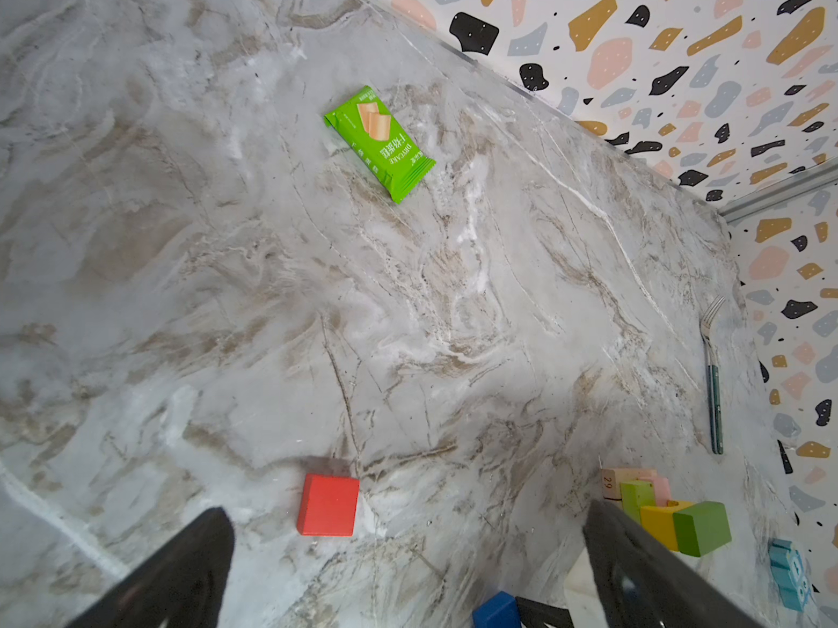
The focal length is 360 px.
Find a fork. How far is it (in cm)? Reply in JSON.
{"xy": [720, 300], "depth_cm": 60.4}
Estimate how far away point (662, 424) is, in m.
0.43
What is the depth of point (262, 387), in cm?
22.1
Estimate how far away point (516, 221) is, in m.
0.38
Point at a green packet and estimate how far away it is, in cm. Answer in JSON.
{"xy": [362, 121], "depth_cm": 28.5}
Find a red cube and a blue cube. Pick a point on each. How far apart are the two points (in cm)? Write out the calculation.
Red cube: pixel (329, 492), depth ~ 21.4 cm
Blue cube: pixel (505, 606), depth ~ 25.6 cm
Gap in the image plane ~ 14.8 cm
Depth gap = 25.6 - 21.4 = 4.2 cm
Total distance = sqrt(gap in the image plane**2 + depth gap**2) = sqrt(14.8**2 + 4.2**2) = 15.4 cm
